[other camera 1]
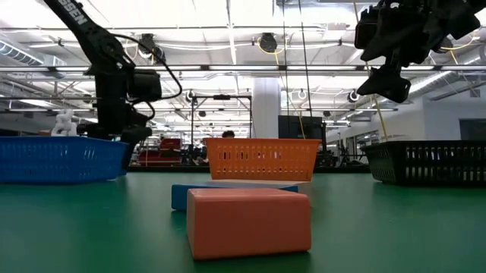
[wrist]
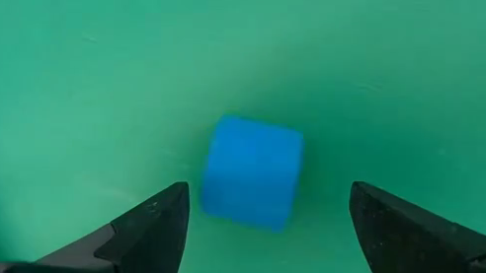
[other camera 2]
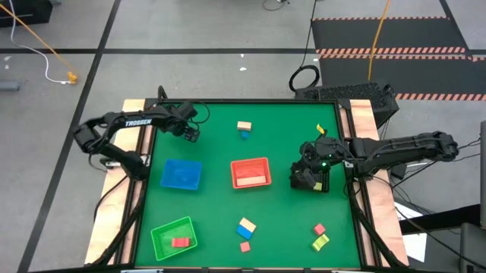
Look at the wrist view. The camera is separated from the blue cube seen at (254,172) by 0.107 metres.
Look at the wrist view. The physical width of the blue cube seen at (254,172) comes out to 0.031 metres.
